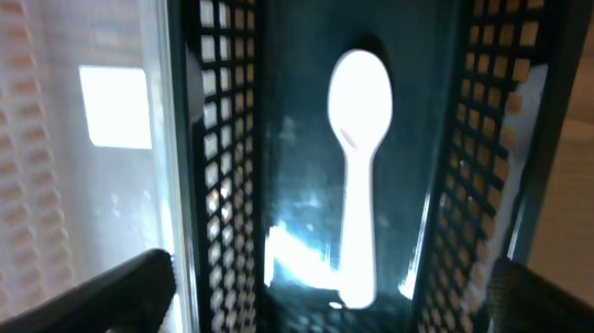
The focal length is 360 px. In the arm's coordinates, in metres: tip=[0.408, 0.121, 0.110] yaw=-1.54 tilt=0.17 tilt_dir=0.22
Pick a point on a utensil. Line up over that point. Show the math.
Utensil: pixel (359, 175)
Spot straight below the gripper: (336, 160)
Error right in the image ≈ 0.013 m
Error up in the image ≈ -0.008 m
Image right, in the arm's axes = (cos(yaw), sin(yaw)) = (cos(-1.54), sin(-1.54)) = (0.031, -1.000)
Image up, in the arm's axes = (-sin(yaw), cos(yaw)) = (1.000, 0.031)
Move = error right * image right + error up * image up = 0.013 * (0.031, -1.000) + (-0.008) * (1.000, 0.031) = (-0.008, -0.013) m
Target = tip + move = (0.408, 0.121) + (-0.008, -0.013) = (0.400, 0.108) m
Length of the move = sqrt((-0.008)^2 + (-0.013)^2) = 0.015 m
Lined up to begin with (within 0.02 m)? 0.015 < 0.02, so yes
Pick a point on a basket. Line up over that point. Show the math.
Basket: pixel (222, 120)
Spot straight below the gripper: (336, 160)
Error right in the image ≈ -0.045 m
Error up in the image ≈ 0.032 m
Image right, in the arm's axes = (cos(yaw), sin(yaw)) = (cos(-1.54), sin(-1.54)) = (0.031, -1.000)
Image up, in the arm's axes = (-sin(yaw), cos(yaw)) = (1.000, 0.031)
Move = error right * image right + error up * image up = -0.045 * (0.031, -1.000) + 0.032 * (1.000, 0.031) = (0.031, 0.046) m
Target = tip + move = (0.408, 0.121) + (0.031, 0.046) = (0.439, 0.167) m
Length of the move = sqrt(0.031^2 + 0.046^2) = 0.055 m
Lined up to begin with (within 0.02 m)? 0.055 >= 0.02, so no
